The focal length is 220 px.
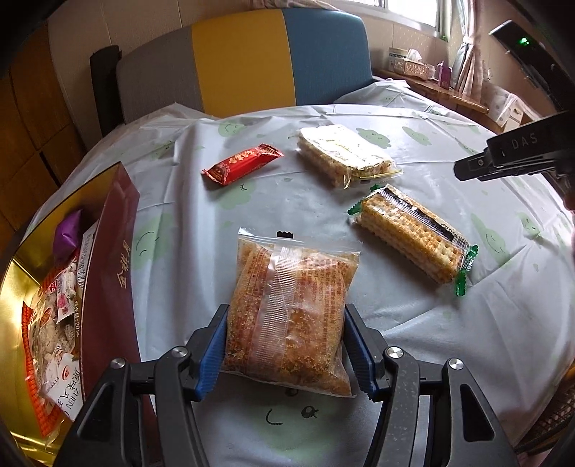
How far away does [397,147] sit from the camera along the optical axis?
0.837 ft

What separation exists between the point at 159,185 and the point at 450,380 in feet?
0.968

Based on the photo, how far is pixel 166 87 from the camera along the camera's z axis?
1.985ft

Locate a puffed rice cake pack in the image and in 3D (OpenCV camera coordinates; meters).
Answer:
(345, 155), at (0.058, -0.094, 0.197)

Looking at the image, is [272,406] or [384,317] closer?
[272,406]

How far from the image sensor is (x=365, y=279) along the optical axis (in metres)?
0.136

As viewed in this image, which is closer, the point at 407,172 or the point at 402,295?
the point at 402,295

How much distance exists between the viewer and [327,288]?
10.8 cm

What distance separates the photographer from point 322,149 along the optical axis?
0.202 metres

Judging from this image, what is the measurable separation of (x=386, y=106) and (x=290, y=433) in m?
0.890

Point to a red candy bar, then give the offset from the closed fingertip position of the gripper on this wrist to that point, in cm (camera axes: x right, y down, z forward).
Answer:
(242,163), offset (-4.2, -11.9, 7.0)

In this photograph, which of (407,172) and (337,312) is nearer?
(337,312)

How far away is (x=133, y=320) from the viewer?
0.396ft

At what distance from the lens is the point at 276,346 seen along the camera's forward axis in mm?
90

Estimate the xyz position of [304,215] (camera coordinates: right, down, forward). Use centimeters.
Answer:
(1.5, -2.8, 17.3)

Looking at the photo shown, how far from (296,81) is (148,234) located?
863 mm

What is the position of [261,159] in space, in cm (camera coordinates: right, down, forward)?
(-2.5, -9.3, 21.0)

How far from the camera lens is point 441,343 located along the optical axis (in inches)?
4.01

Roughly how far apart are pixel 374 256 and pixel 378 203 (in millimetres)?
42
